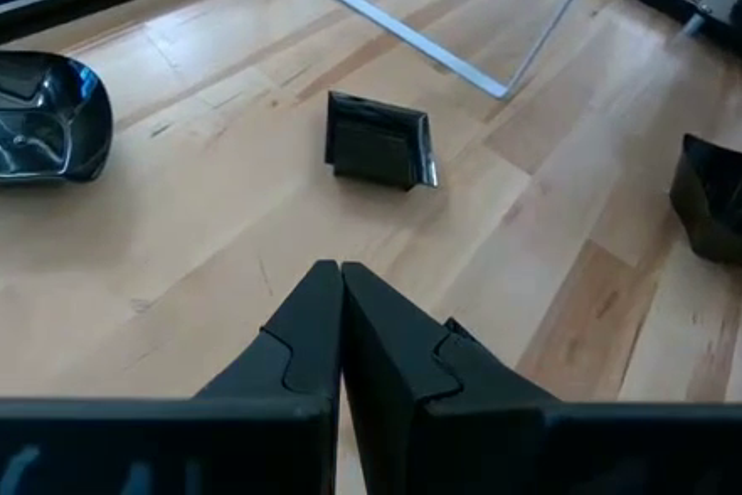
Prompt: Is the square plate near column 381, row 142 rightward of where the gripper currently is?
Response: yes

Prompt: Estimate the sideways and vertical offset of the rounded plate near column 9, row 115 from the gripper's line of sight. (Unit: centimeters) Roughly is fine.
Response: left by 15 centimeters, then up by 0 centimeters

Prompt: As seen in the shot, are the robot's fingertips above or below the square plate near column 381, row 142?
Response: below

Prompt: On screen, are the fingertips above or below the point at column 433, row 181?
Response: below

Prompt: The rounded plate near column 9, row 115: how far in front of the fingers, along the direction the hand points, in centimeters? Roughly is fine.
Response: 16 centimeters

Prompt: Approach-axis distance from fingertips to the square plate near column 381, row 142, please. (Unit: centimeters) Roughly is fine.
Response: 21 centimeters

